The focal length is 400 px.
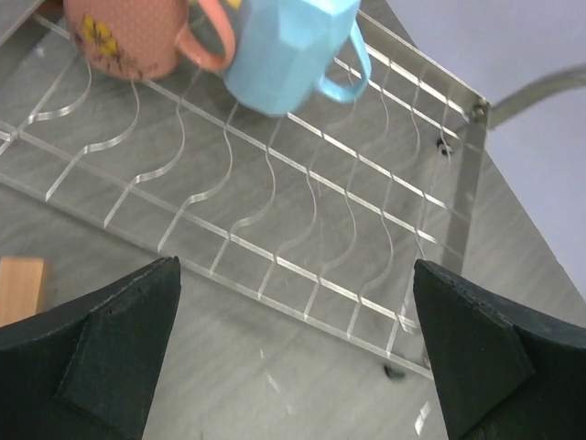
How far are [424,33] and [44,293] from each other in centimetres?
51.9

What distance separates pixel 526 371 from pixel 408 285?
0.33 meters

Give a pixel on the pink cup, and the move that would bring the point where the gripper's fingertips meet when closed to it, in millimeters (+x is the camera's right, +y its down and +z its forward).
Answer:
(130,32), offset (-109, -143, 114)

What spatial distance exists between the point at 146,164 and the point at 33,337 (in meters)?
0.27

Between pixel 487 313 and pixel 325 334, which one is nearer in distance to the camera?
pixel 487 313

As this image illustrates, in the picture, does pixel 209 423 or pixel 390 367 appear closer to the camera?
pixel 209 423

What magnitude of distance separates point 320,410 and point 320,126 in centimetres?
27.0

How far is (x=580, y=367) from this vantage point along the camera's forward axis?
60 millimetres

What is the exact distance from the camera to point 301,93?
0.31 metres

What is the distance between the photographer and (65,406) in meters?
0.08

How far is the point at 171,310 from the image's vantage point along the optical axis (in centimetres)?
14.3

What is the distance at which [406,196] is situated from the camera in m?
0.43

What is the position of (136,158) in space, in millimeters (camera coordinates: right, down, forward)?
(-130, -51, 332)

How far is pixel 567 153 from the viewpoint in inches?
18.08

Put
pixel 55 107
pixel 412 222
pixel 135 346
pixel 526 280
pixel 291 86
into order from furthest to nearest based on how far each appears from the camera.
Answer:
pixel 526 280, pixel 412 222, pixel 55 107, pixel 291 86, pixel 135 346

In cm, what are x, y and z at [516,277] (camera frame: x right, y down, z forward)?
(26.3, 6.7, 45.5)

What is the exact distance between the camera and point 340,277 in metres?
0.37

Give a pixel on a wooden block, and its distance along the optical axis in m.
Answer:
[16, 289], 0.254 m

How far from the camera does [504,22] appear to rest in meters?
0.45
